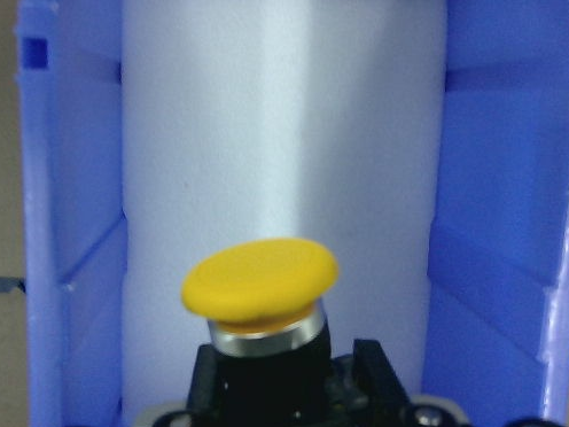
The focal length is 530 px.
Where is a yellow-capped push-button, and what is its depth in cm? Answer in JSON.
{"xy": [258, 286], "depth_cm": 14.9}
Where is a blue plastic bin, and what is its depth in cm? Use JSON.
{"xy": [530, 35], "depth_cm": 21.5}
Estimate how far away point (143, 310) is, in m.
0.293
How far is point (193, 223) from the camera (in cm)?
29.1
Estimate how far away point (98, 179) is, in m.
0.236
